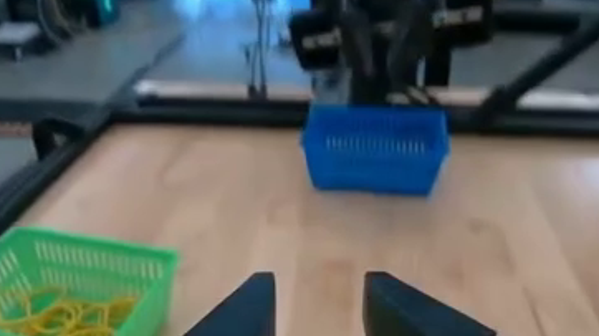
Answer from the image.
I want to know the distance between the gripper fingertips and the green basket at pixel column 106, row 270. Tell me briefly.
Something like 348 millimeters.
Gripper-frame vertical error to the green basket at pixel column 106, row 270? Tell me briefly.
It's 134 millimeters down.
